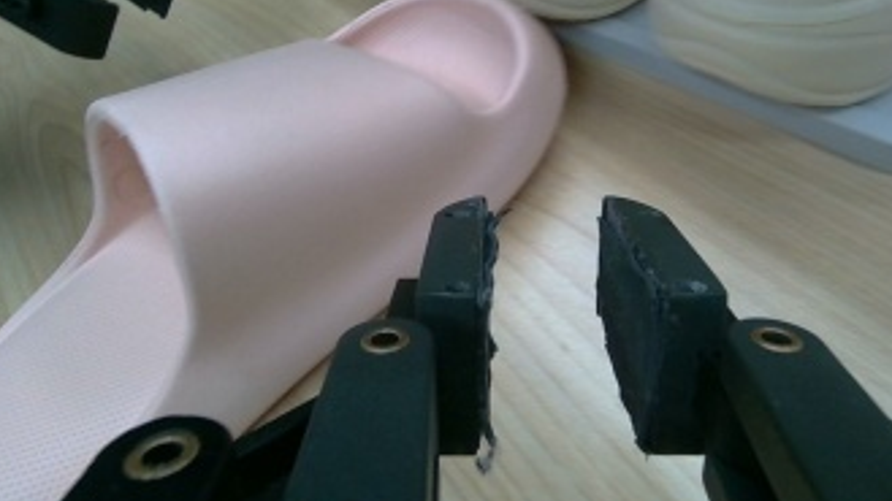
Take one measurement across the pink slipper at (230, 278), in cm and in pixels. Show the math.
Actual size ≈ 9.6 cm
Opposite edges: (87, 114), (308, 368)
Size in the image = √((308 − 87)² + (368 − 114)²) = 337 px
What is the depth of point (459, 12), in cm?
20.4
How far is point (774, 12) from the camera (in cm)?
15.2
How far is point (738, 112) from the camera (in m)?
0.199
